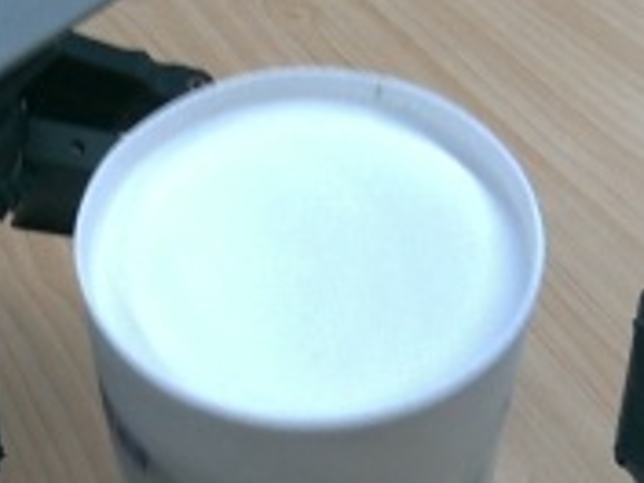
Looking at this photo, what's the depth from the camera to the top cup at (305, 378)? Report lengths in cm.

The top cup at (305, 378) sits about 9.3 centimetres away.

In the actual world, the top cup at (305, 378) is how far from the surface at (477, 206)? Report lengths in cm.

Estimated: 3.4 centimetres.

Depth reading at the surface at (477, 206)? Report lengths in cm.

I'd say 10.9 centimetres.

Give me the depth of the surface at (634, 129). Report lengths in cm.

Its depth is about 37.1 centimetres.

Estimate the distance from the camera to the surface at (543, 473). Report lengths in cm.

It's roughly 27.0 centimetres from the lens.

